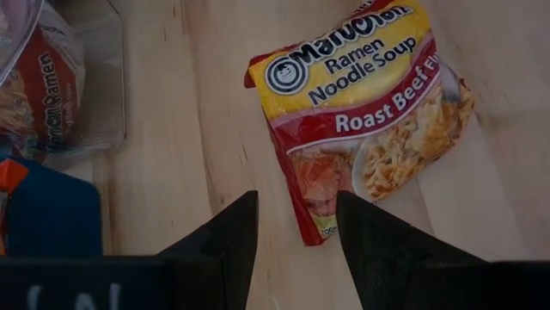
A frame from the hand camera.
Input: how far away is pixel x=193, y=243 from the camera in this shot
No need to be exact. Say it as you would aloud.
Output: Seven centimetres
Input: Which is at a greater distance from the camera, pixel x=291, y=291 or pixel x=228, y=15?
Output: Pixel x=228, y=15
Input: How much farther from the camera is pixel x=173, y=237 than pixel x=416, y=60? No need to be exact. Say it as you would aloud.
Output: Four centimetres
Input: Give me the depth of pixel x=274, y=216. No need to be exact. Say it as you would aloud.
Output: Nineteen centimetres
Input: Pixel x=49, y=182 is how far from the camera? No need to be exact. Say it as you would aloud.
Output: Seventeen centimetres
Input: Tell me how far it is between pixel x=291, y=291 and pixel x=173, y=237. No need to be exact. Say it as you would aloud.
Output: Nine centimetres
